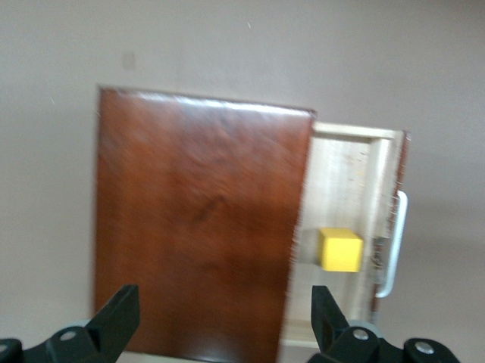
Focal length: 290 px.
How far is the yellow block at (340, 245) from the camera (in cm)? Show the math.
Real size ≈ 6.2 cm
Endpoints: (339, 270), (341, 228)
Size in the image = sqrt((341 - 339)^2 + (270 - 228)^2) = 42 px
Distance = focal length * real size / size in the image = 290 * 6.2 / 42 = 42.8 cm
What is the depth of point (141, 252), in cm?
37.3
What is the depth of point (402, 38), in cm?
51.9
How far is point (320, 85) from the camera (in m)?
0.54
